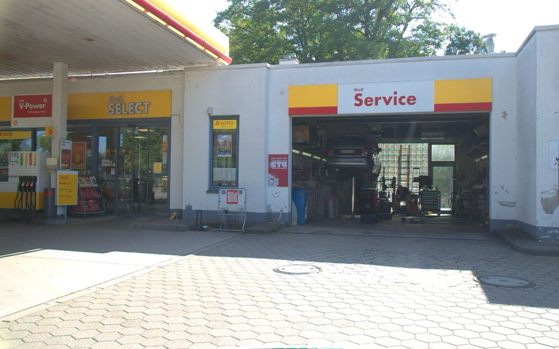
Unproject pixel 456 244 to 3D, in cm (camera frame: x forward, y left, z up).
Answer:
(1017, -372, -150)

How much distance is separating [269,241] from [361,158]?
602cm

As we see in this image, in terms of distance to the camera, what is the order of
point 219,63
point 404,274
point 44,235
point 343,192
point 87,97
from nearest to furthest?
1. point 404,274
2. point 44,235
3. point 219,63
4. point 87,97
5. point 343,192

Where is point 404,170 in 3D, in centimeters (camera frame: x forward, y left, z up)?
(2150, -550, 5)

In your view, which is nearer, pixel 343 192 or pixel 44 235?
pixel 44 235

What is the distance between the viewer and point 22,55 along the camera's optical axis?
530 inches

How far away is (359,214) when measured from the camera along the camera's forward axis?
62.6 ft

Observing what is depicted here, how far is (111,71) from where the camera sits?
15305 millimetres

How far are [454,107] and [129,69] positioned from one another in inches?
390

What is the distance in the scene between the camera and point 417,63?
12.7 metres

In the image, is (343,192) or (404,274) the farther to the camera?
(343,192)

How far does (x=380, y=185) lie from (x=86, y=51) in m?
13.7

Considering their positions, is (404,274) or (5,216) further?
(5,216)

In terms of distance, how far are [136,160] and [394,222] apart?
13799 mm

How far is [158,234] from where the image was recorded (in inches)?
467

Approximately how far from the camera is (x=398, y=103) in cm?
1282

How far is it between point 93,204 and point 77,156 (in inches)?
75.6

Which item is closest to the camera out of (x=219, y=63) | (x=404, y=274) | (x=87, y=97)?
(x=404, y=274)

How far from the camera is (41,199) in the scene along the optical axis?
1429cm

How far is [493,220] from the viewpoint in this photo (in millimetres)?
12184

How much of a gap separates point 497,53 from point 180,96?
30.0 ft

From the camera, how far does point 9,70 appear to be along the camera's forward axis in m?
15.1

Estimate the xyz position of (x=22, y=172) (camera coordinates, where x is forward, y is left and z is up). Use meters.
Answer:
(14.35, 7.99, -0.01)
